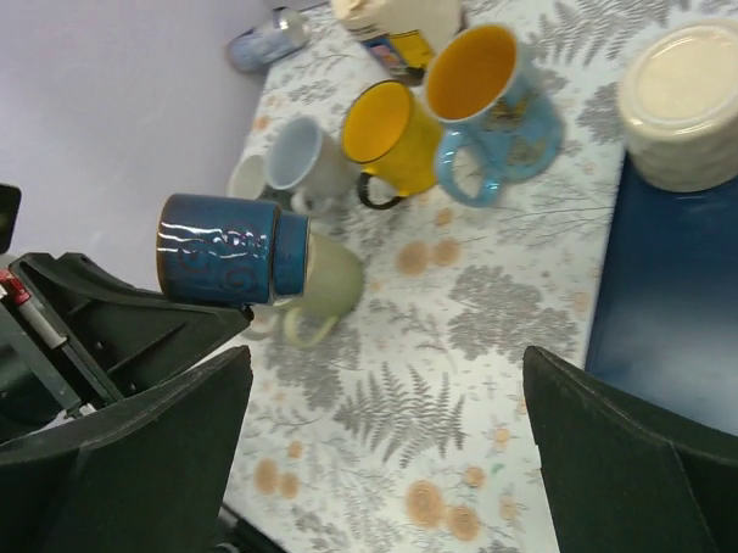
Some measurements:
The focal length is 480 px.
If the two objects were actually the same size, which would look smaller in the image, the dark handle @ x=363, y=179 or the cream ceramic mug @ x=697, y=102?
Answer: the dark handle
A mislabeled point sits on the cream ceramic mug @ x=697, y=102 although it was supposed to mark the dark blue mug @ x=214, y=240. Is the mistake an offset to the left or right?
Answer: right
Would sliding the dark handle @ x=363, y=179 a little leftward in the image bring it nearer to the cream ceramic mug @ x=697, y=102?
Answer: no
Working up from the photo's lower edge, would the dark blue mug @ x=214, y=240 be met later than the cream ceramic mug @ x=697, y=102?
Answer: no
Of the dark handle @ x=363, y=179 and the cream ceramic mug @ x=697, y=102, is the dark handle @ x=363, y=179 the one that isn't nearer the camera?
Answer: yes
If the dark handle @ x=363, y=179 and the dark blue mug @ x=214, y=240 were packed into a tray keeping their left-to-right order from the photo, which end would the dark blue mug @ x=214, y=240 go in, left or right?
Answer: left
